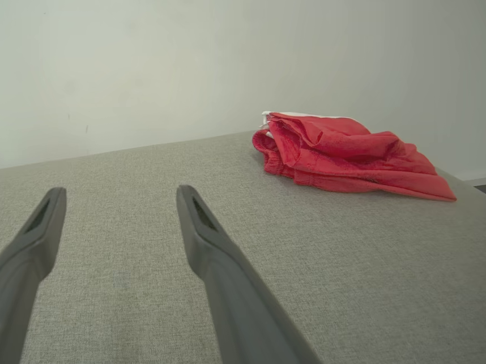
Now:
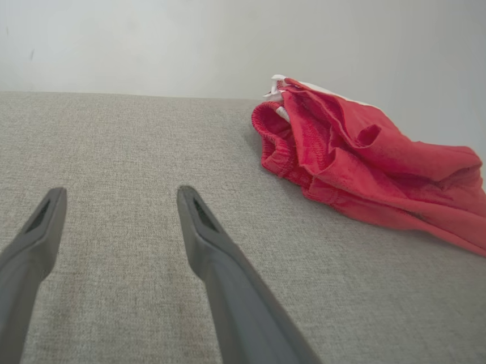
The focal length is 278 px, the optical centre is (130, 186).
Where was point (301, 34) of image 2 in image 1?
[287, 74]
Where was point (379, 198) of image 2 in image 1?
[336, 173]
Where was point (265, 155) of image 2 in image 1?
[265, 164]
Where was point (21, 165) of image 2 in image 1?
[112, 195]
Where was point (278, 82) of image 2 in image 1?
[266, 116]
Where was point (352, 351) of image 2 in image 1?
[328, 255]
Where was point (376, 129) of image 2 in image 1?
[321, 133]
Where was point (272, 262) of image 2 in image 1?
[275, 220]
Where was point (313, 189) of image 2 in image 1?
[298, 177]
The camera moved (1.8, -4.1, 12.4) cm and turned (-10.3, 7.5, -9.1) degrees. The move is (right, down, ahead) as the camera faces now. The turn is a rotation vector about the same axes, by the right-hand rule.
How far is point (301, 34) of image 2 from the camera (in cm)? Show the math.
Same point in image 1: (287, 74)
Lens distortion: small
Corrected for the turn = (287, 74) rotated by (10.3, -7.5, 9.1) degrees = (272, 46)
Shift in x = 272 - 301 = -29 px
Pixels from centre = 272 - 130 = 142 px
Depth = (focal length × move right - pixels from centre × move ahead) / shift = (278 × 1.8 - 142 × 12.4) / (-29) = (500.4 - 1760.8) / (-29) = -1260.4 / (-29) = 43.5 cm
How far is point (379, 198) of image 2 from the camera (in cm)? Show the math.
Same point in image 1: (336, 173)
Lens distortion: too large to triangulate
Depth ≈ 16.2 cm
